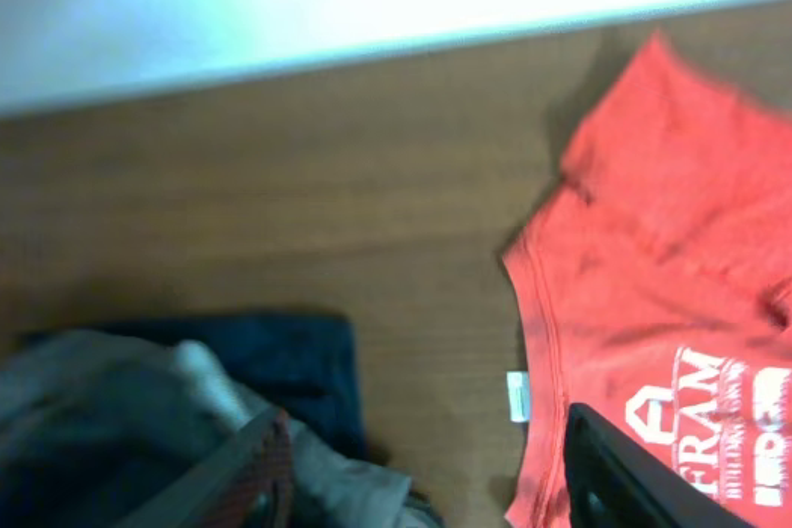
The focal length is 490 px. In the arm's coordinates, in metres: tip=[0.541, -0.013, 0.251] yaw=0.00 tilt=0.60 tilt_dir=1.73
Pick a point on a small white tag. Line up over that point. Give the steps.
Small white tag: at (518, 382)
Where the gripper would land: (469, 354)
Offset right in the picture ~ 0.033 m
Offset up in the picture ~ -0.019 m
Picture right, in the arm's axes = (cos(yaw), sin(yaw)) = (cos(0.00), sin(0.00)) = (1.000, 0.000)
Picture up, in the arm's axes = (-sin(yaw), cos(yaw)) = (0.000, 1.000)
Move = offset right * picture right + offset up * picture up = 0.033 * (1.000, 0.000) + (-0.019) * (0.000, 1.000) = (0.033, -0.019) m
New position = tip + move = (0.541, -0.013) + (0.033, -0.019) = (0.574, -0.032) m
Distance to move = sqrt(0.033**2 + (-0.019)**2) = 0.038 m
Lined up already (within 0.02 m)? 0.038 >= 0.02, so no
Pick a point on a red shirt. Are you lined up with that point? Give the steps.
Red shirt: at (709, 258)
Where the gripper would land: (469, 354)
Offset right in the picture ~ 0.165 m
Offset up in the picture ~ 0.067 m
Picture right, in the arm's axes = (cos(yaw), sin(yaw)) = (cos(0.00), sin(0.00)) = (1.000, 0.000)
Picture up, in the arm's axes = (-sin(yaw), cos(yaw)) = (0.000, 1.000)
Move = offset right * picture right + offset up * picture up = 0.165 * (1.000, 0.000) + 0.067 * (0.000, 1.000) = (0.165, 0.067) m
New position = tip + move = (0.541, -0.013) + (0.165, 0.067) = (0.706, 0.054) m
Distance to move = sqrt(0.165**2 + 0.067**2) = 0.178 m
Lined up (within 0.02 m)? 0.178 >= 0.02, so no
